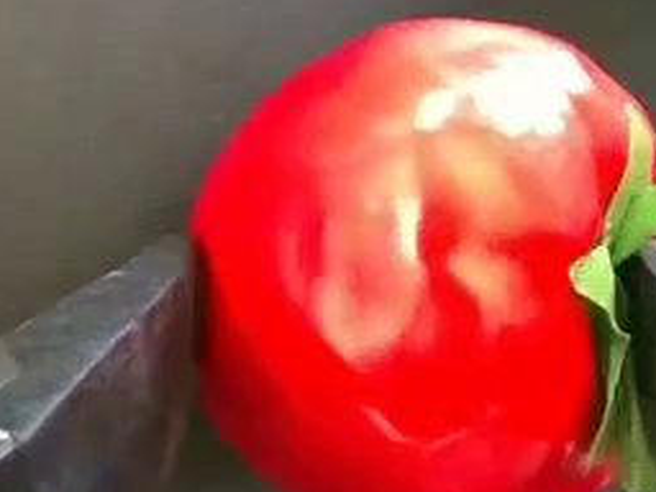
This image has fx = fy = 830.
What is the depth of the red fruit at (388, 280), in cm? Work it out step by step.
Actual size ~ 4.2 cm
Edges: (209, 264), (579, 298)
Apparent size = sqrt((579 - 209)**2 + (298 - 264)**2) = 372 px
Depth = focal length * actual size / apparent size = 830 * 4.2 / 372 = 9.4 cm
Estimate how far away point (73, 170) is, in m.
0.12
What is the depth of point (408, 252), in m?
0.09
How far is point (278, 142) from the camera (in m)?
0.10
